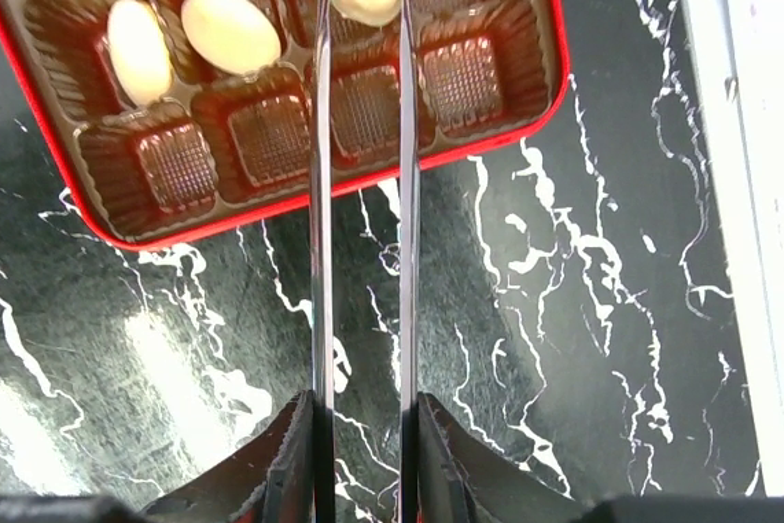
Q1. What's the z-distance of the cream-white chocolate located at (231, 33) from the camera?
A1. 209 millimetres

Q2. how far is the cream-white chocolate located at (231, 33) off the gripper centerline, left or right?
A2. 53 millimetres to the left

